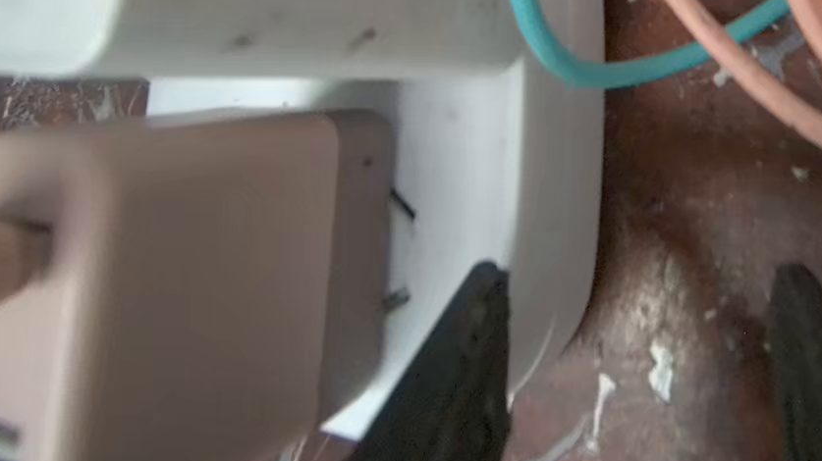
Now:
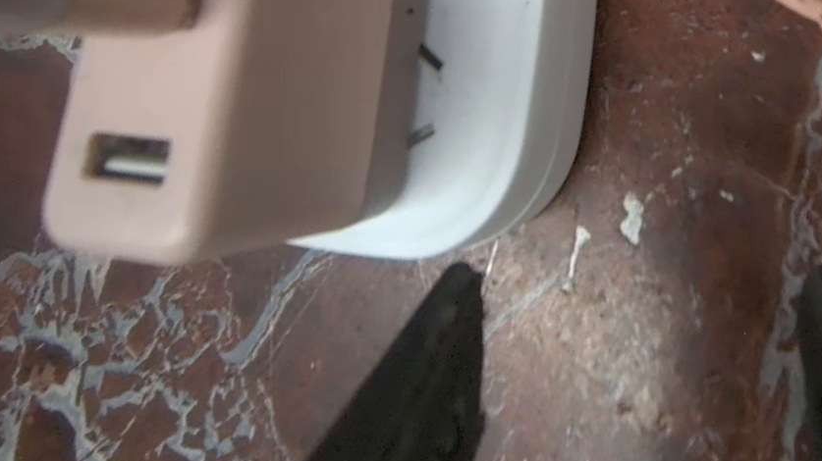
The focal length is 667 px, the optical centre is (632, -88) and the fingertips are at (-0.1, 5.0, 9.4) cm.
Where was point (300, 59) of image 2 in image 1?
[196, 280]
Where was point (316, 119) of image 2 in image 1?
[231, 340]
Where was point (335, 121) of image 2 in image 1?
[263, 330]
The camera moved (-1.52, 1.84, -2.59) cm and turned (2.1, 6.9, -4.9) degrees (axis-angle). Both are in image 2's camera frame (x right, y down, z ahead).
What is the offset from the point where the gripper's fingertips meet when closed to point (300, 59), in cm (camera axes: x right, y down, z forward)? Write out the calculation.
In image 1: (196, 280)
Lens distortion: small
Corrected for the turn = (196, 280) rotated by (-2.1, -6.9, 4.9) degrees = (23, 304)
Disparity in x = 23 - 300 = -277 px
Pixels from centre = 23 - 632 = -609 px
Depth = (focal length * move right - pixels from centre * move ahead) / disparity = (667 * (-1.52) - (-609) * (-2.59)) / (-277) = (-1013.84 - 1577.31) / (-277) = -2591.15 / (-277) = 9.4 cm
Right of the camera: about -4.7 cm
Down from the camera: about 1.9 cm
Offset = (right, down, depth) - fingertips = (-4.7, 1.9, 9.4) - (-0.1, 5.0, 9.4) = (-4.6, -3.1, 0.0) cm
Is that point where the fingertips would close? no
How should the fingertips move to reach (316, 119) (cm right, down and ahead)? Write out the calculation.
In image 1: (231, 340)
Lens distortion: small
Corrected for the turn = (231, 340) rotated by (-2.1, -6.9, 4.9) degrees = (58, 373)
Disparity in x = 58 - 316 = -258 px
Pixels from centre = 58 - 632 = -574 px
Depth = (focal length * move right - pixels from centre * move ahead) / disparity = (667 * (-1.52) - (-574) * (-2.59)) / (-258) = (-1013.84 - 1486.66) / (-258) = -2500.5 / (-258) = 9.7 cm
Right of the camera: about -4.6 cm
Down from the camera: about 2.8 cm
Offset = (right, down, depth) - fingertips = (-4.6, 2.8, 9.7) - (-0.1, 5.0, 9.4) = (-4.5, -2.2, 0.3) cm
Is that point where the fingertips would close? no
